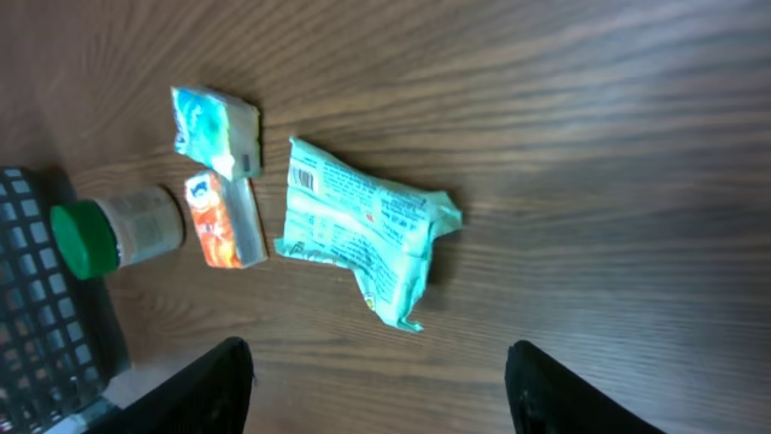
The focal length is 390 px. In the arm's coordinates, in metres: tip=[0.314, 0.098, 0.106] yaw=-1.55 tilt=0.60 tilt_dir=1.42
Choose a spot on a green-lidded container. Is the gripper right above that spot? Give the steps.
Green-lidded container: pixel (122, 229)
Spot straight below the gripper: (518, 224)
Error right in the image ≈ -0.311 m
Error up in the image ≈ -0.055 m
Image right, in the arm's axes = (cos(yaw), sin(yaw)) = (cos(-1.55), sin(-1.55)) = (0.021, -1.000)
Image up, in the arm's axes = (-sin(yaw), cos(yaw)) = (1.000, 0.021)
Move = error right × image right + error up × image up = -0.311 × (0.021, -1.000) + (-0.055) × (1.000, 0.021) = (-0.062, 0.310) m
Goal = tip + move = (0.314, 0.098) + (-0.062, 0.310) = (0.252, 0.408) m
Distance to move = √((-0.062)² + 0.310²) = 0.316 m
Lined up (within 0.02 m)? 0.316 ≥ 0.02, so no
